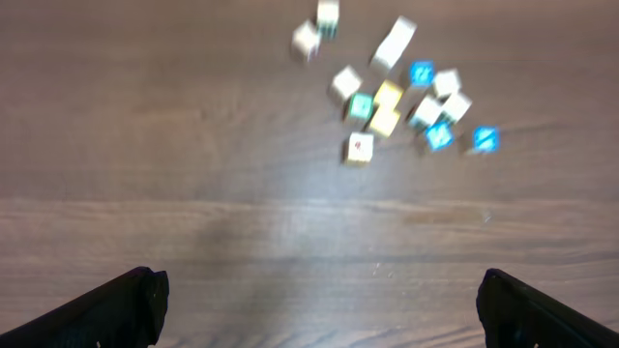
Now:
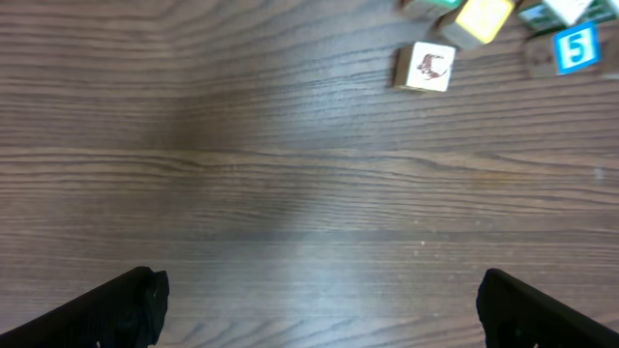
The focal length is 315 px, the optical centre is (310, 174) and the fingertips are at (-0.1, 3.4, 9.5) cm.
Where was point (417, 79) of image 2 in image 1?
[354, 153]
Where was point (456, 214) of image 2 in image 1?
[397, 243]
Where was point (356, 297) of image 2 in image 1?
[335, 311]
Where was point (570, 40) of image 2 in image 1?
[433, 132]
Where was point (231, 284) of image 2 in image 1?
[241, 301]
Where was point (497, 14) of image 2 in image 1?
[391, 121]
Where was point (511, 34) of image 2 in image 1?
[405, 133]
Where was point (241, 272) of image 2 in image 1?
[249, 290]
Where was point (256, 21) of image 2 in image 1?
[264, 129]
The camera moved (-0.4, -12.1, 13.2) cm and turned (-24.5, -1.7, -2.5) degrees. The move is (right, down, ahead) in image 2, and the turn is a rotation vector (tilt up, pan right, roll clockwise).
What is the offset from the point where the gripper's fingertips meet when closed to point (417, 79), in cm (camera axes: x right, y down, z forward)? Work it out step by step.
Match in image 1: (354, 153)
Lens distortion: small
Corrected for the turn = (354, 153) rotated by (24.5, 1.7, 2.5) degrees = (374, 6)
Disparity in y = 6 - 79 = -73 px
Pixels from centre = 6 - 174 = -168 px
Depth = (focal length * move down - pixels from centre * move ahead) / disparity = (315 * (-12.1) - (-168) * 13.2) / (-73) = (-3811.5 - (-2217.6)) / (-73) = -1593.9 / (-73) = 21.8 cm
Right of the camera = (x - centre x) * depth / focal length = (417 - 310) * 21.8 / 315 = 7.4 cm
Down from the camera = (y - centre y) * depth / focal length = (79 - 174) * 21.8 / 315 = -6.6 cm
Offset = (right, down, depth) - fingertips = (7.4, -6.6, 21.8) - (-0.1, 3.4, 9.5) = (7.5, -10.0, 12.3) cm
Is that point where the fingertips would close? no
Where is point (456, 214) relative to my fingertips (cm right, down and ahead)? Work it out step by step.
Match in image 1: (397, 243)
Lens distortion: small
Corrected for the turn = (397, 243) rotated by (24.5, 1.7, 2.5) degrees = (407, 110)
Disparity in y = 110 - 214 = -104 px
Pixels from centre = 110 - 174 = -64 px
Depth = (focal length * move down - pixels from centre * move ahead) / disparity = (315 * (-12.1) - (-64) * 13.2) / (-104) = (-3811.5 - (-844.8)) / (-104) = -2966.7 / (-104) = 28.5 cm
Right of the camera = (x - centre x) * depth / focal length = (456 - 310) * 28.5 / 315 = 13.2 cm
Down from the camera = (y - centre y) * depth / focal length = (214 - 174) * 28.5 / 315 = 3.6 cm
Offset = (right, down, depth) - fingertips = (13.2, 3.6, 28.5) - (-0.1, 3.4, 9.5) = (13.3, 0.2, 19.0) cm
Is that point where the fingertips would close? no
